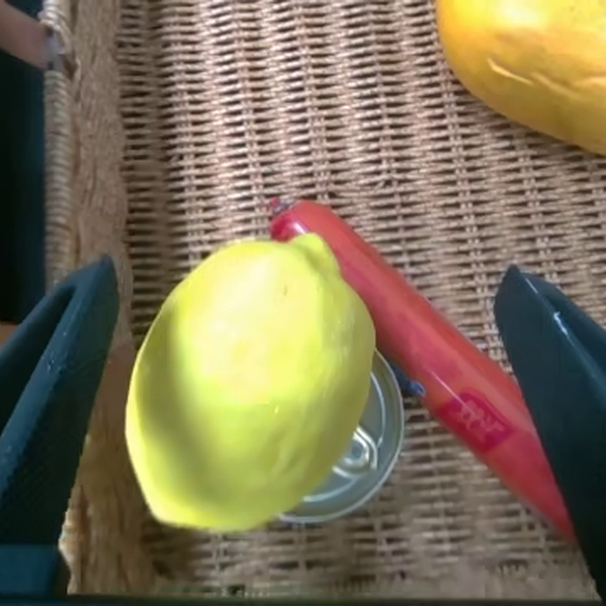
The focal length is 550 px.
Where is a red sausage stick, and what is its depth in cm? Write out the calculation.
Position in the image: (446, 379)
Opposite edges: (413, 381), (459, 332)
Apparent size = √((459 - 413)² + (381 - 332)²) = 67 px
True size ≈ 2.4 cm
Depth = focal length × true size / apparent size = 550 × 2.4 / 67 = 19.7 cm
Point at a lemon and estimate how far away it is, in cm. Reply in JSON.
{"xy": [249, 384], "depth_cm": 11.4}
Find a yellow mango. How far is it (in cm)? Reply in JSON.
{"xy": [598, 68], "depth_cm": 19.1}
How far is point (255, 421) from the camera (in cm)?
11.4
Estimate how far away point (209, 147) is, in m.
0.244
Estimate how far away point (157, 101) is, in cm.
25.0
